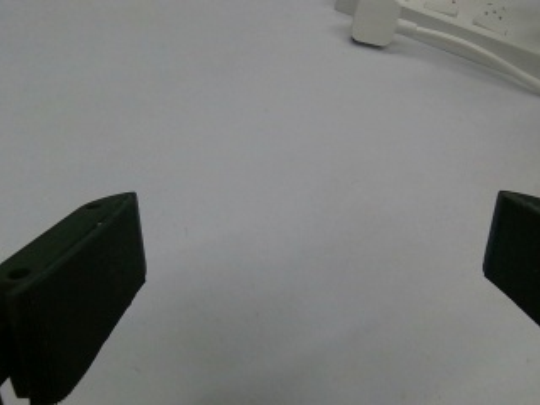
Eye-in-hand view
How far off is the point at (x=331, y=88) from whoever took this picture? 27.3 centimeters
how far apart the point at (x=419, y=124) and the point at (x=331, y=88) 6.9 centimeters
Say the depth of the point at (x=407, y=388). 14.9 centimeters
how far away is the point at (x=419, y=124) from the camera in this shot 25.7 centimeters
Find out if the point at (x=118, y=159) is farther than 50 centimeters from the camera no
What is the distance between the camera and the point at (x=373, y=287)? 17.6 centimeters
